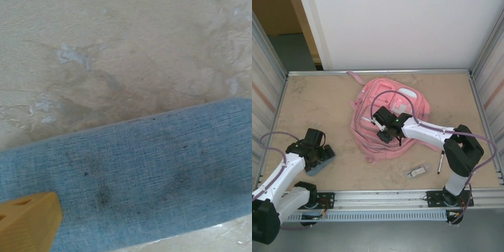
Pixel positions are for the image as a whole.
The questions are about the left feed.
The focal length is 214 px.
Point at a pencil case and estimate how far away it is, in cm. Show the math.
Pixel: (145, 170)
Endpoints: (122, 123), (148, 241)
Apparent size = √((148 - 122)² + (241 - 123)²) = 121 px
Physical size ≈ 5.8 cm
Distance = focal length · physical size / apparent size = 214 · 5.8 / 121 = 10.3 cm
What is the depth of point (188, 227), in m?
0.102
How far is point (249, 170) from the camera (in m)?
0.101
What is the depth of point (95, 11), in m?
0.109
